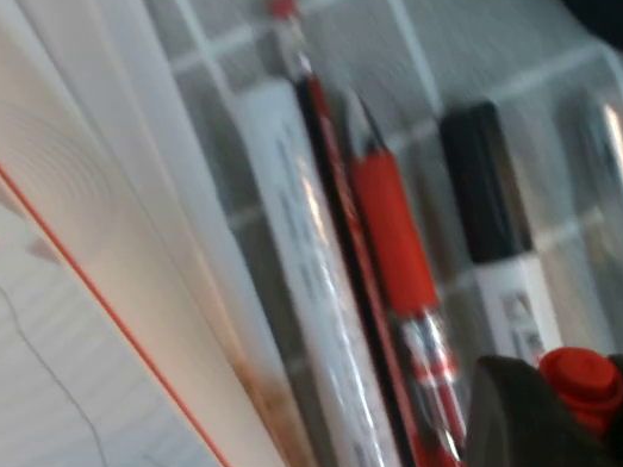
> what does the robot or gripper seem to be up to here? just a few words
picking up or sorting pens
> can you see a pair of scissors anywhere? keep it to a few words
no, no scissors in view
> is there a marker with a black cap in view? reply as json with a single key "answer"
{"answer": "yes"}
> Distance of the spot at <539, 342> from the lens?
17.5 cm
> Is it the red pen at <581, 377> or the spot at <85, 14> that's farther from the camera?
The spot at <85, 14>
